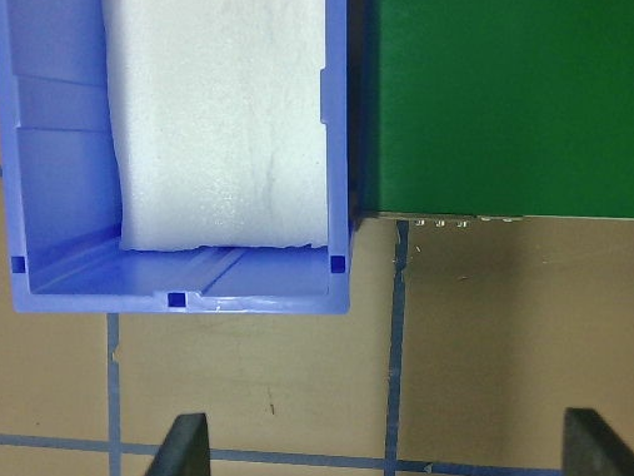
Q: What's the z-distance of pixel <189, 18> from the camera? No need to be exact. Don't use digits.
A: Seventeen inches.
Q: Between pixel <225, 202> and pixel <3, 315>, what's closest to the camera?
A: Pixel <225, 202>.
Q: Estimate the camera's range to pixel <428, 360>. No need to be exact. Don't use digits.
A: Nineteen inches.
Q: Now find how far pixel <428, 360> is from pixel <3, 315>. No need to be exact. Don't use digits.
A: Fourteen inches.
